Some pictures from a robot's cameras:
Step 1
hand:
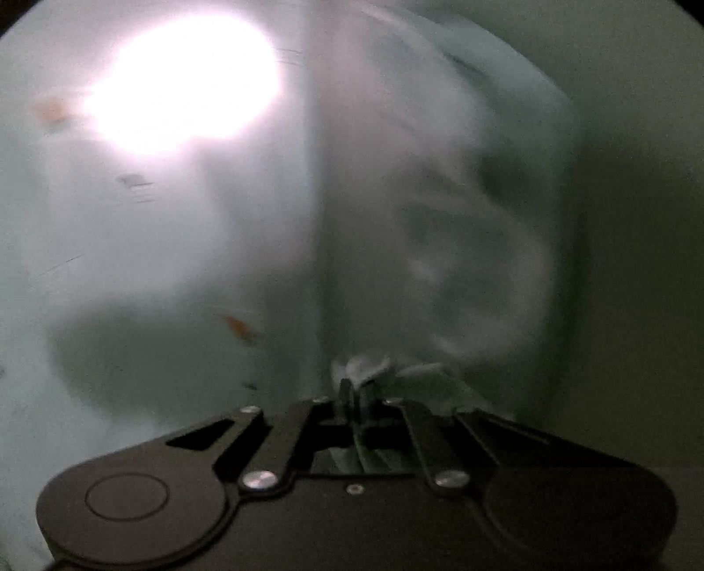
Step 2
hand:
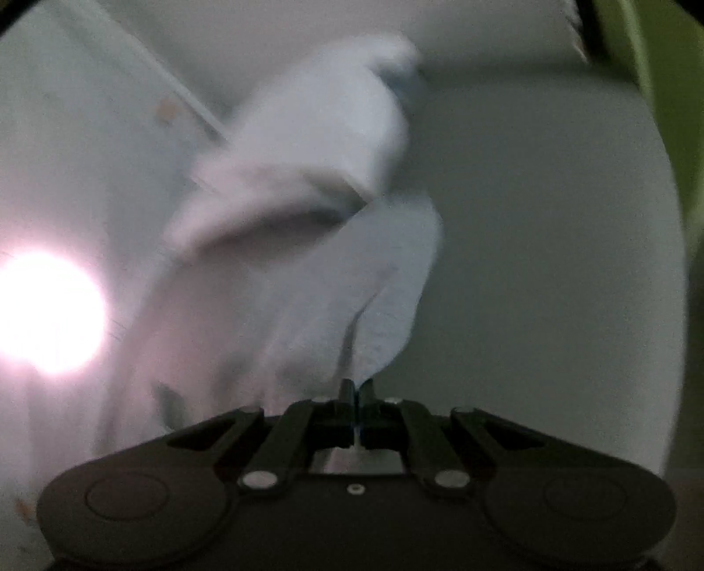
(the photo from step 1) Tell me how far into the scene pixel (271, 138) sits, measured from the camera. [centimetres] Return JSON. {"estimate_cm": 42.0}
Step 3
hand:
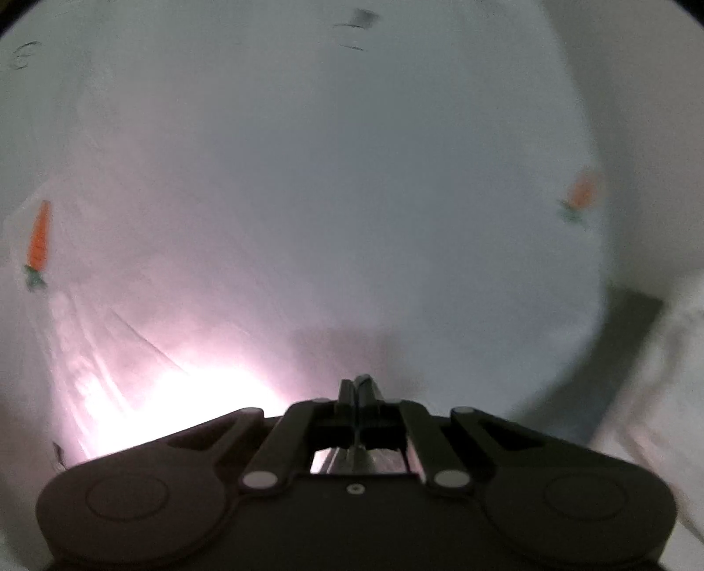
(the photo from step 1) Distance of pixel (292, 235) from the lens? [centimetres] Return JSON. {"estimate_cm": 49.8}
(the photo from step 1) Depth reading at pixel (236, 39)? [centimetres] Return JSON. {"estimate_cm": 32.4}
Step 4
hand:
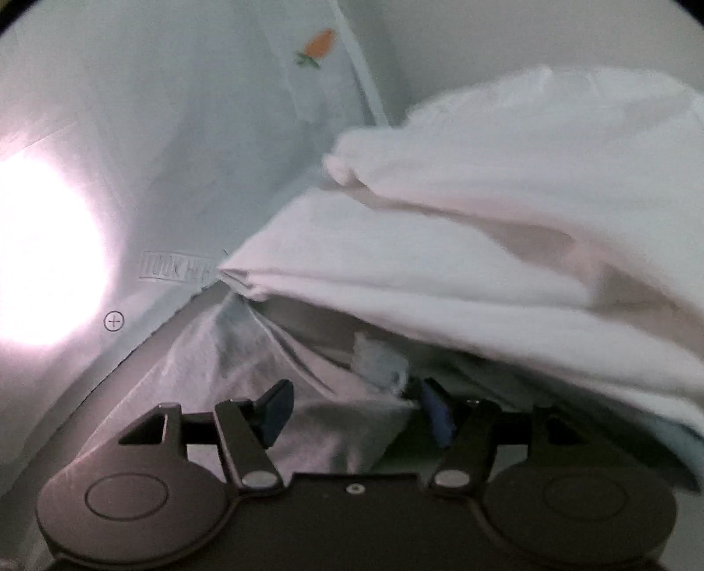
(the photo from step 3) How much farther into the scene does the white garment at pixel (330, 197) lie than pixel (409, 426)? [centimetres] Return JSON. {"estimate_cm": 13.6}
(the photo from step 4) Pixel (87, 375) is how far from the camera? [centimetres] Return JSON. {"estimate_cm": 30.8}
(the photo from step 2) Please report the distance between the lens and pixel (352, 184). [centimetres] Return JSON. {"estimate_cm": 25.8}
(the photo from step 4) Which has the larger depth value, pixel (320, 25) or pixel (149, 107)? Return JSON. {"estimate": "pixel (320, 25)"}
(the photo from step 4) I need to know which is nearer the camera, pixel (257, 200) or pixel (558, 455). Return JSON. {"estimate": "pixel (558, 455)"}
